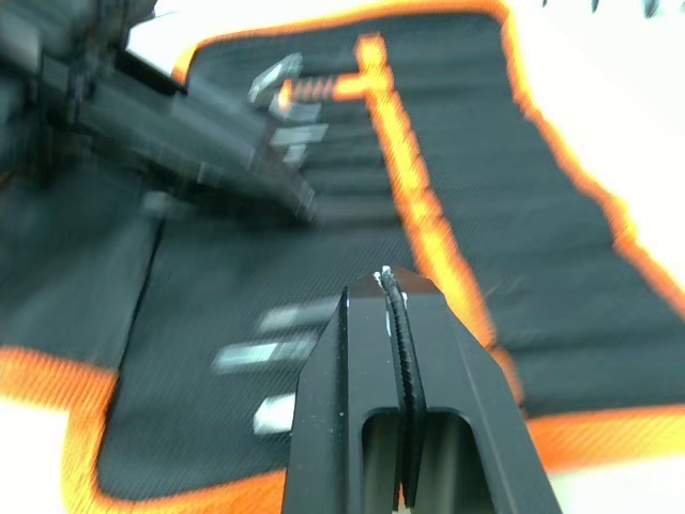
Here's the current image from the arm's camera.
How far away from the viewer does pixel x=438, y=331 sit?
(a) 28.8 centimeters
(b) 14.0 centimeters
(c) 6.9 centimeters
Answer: (c) 6.9 centimeters
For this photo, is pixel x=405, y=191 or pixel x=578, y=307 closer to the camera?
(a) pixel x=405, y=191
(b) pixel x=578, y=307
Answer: (b) pixel x=578, y=307
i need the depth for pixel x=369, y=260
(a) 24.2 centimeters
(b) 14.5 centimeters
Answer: (b) 14.5 centimeters
